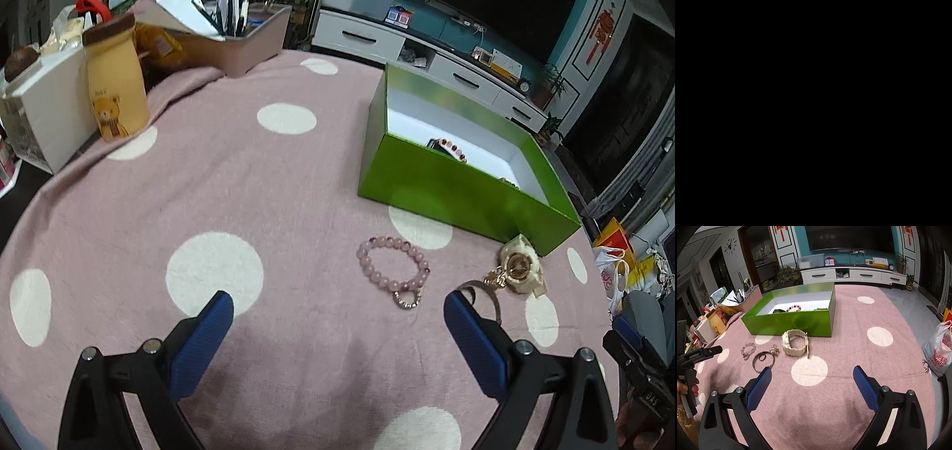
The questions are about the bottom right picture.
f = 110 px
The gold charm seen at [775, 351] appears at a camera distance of 23.6 centimetres.
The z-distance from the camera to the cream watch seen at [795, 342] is 26.3 centimetres.
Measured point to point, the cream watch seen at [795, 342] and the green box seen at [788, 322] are 5.2 centimetres apart.
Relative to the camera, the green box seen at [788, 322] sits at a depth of 24.7 centimetres.
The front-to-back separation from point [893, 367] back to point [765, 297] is 22.1 centimetres.
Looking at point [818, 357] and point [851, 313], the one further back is point [851, 313].
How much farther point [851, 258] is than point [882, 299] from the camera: 113.6 centimetres.
